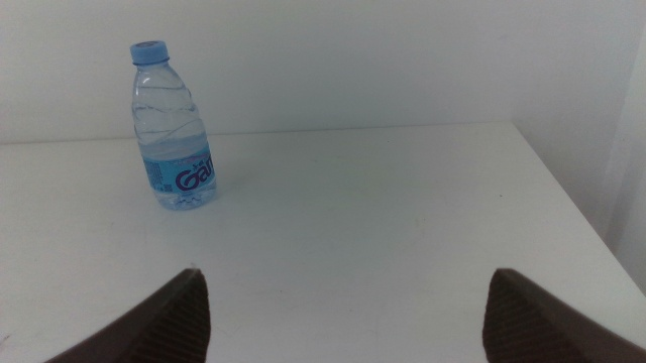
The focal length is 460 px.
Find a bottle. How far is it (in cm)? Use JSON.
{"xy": [169, 126], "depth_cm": 44.0}
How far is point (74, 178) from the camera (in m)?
0.546
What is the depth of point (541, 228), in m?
0.425
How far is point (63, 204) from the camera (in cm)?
49.9
